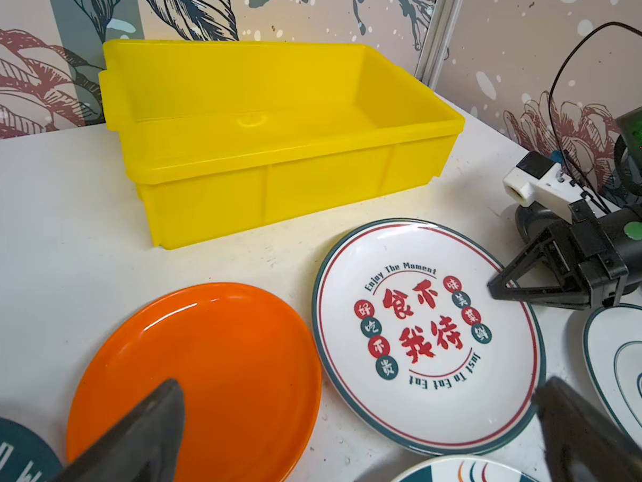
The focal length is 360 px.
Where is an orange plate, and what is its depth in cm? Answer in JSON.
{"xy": [222, 337], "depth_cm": 27.3}
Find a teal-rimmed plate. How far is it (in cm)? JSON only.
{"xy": [431, 353], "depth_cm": 30.5}
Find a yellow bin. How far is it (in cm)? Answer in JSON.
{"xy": [264, 132], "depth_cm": 49.7}
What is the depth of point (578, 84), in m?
0.616
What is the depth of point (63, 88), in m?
0.423
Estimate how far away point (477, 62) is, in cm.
74.9
